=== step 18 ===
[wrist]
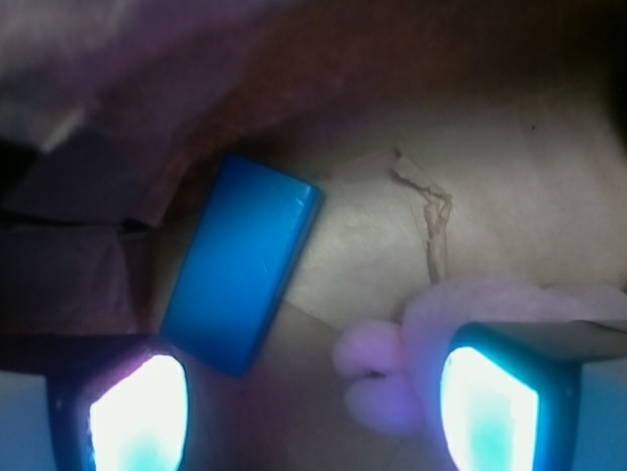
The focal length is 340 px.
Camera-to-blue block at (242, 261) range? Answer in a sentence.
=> The distance between the lens and the blue block at (242, 261) is 0.104 meters.
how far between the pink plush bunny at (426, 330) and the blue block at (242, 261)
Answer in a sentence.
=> Taking depth into account, the pink plush bunny at (426, 330) and the blue block at (242, 261) are 0.057 meters apart.
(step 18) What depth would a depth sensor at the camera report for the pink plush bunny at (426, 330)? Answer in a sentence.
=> The estimated depth of the pink plush bunny at (426, 330) from the camera is 0.088 meters.
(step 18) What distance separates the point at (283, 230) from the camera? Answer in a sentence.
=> The image puts the point at (283, 230) at a depth of 0.102 meters.
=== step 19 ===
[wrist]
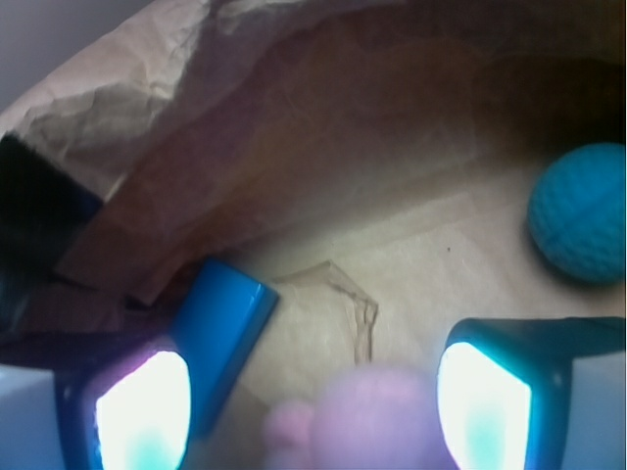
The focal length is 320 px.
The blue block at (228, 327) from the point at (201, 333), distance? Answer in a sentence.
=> The blue block at (228, 327) and the point at (201, 333) are 0.012 meters apart.
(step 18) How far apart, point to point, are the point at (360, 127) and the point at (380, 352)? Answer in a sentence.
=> distance from the point at (360, 127) to the point at (380, 352) is roughly 0.073 meters
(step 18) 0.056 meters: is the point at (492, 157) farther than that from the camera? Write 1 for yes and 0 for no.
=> 1
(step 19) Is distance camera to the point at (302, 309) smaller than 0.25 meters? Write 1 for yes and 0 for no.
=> 1
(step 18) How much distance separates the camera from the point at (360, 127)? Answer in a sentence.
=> The camera is separated from the point at (360, 127) by 0.114 meters.
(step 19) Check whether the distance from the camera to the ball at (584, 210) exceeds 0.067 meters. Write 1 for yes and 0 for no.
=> 1
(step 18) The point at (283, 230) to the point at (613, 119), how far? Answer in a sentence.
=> The estimated distance from the point at (613, 119) to the point at (283, 230) is 0.111 meters.
